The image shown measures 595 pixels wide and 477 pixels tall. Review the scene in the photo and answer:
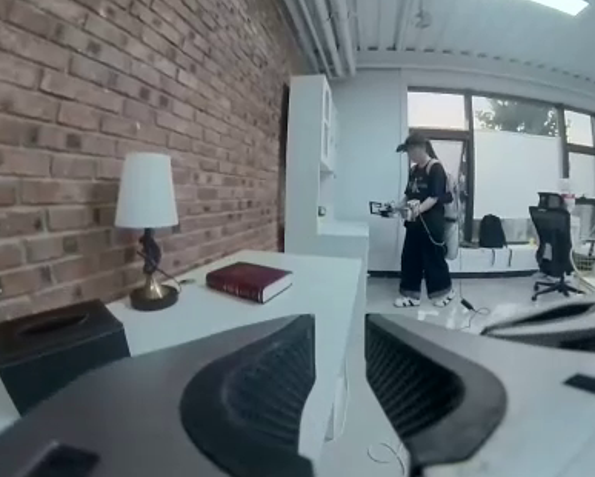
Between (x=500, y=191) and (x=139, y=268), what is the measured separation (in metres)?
3.748

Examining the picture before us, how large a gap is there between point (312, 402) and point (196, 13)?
121.4 cm

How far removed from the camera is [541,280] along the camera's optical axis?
5.995ft

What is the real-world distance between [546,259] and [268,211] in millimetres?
2572

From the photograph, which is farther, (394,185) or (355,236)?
(394,185)

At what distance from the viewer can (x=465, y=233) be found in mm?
2652

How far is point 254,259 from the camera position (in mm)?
1072

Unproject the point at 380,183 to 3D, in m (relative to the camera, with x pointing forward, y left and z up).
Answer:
(2.627, -0.998, 0.649)

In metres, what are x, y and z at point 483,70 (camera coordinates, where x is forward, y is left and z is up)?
(1.871, -2.307, 2.076)

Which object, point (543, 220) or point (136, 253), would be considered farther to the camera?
point (543, 220)

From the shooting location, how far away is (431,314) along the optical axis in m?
1.826

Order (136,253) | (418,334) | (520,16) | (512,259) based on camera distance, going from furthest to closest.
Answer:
(512,259), (520,16), (136,253), (418,334)

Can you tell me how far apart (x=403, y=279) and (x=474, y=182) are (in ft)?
5.775

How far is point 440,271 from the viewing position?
1.901 metres

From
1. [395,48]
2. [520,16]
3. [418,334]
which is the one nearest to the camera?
[418,334]

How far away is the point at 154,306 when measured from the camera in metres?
0.563

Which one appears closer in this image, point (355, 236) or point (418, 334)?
point (418, 334)

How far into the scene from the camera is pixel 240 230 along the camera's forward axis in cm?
124.1

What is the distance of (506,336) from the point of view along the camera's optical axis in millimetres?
122

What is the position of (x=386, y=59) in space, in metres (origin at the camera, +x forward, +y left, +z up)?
(2.200, -1.050, 2.199)

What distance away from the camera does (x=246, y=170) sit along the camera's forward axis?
48.58 inches

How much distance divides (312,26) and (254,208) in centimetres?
167.5

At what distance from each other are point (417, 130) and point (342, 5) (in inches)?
74.74
